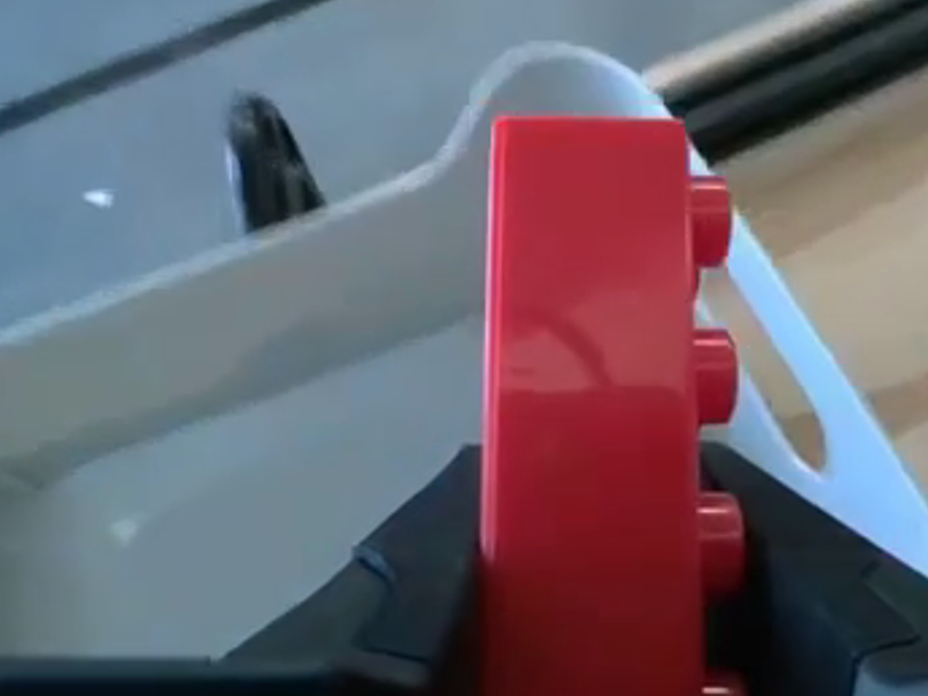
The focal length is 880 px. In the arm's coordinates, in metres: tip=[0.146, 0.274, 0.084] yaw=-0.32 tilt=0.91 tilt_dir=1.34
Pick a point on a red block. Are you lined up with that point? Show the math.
Red block: at (581, 333)
Where the gripper would land if it went straight down: (600, 492)
Offset right in the image ≈ -0.001 m
Offset up in the image ≈ 0.002 m
Image right, in the arm's axes = (cos(yaw), sin(yaw)) = (cos(-0.32), sin(-0.32)) = (0.949, -0.315)
Image up, in the arm's axes = (-sin(yaw), cos(yaw)) = (0.315, 0.949)
Move = offset right × image right + offset up × image up = -0.001 × (0.949, -0.315) + 0.002 × (0.315, 0.949) = (0.000, 0.002) m
Target = tip + move = (0.146, 0.274) + (0.000, 0.002) = (0.146, 0.276) m
Distance to move = √(0.000² + 0.002²) = 0.002 m
Lined up (within 0.02 m)? 0.002 < 0.02, so yes
